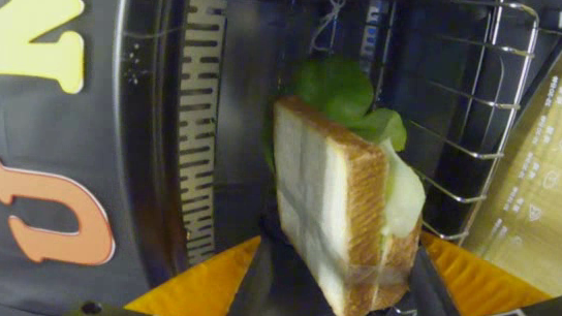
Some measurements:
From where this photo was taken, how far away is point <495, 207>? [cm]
17.3 centimetres.
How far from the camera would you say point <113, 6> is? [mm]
75 millimetres.
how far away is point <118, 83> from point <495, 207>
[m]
0.207 metres.
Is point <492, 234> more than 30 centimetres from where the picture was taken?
No.
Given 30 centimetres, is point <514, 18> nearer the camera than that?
Yes.
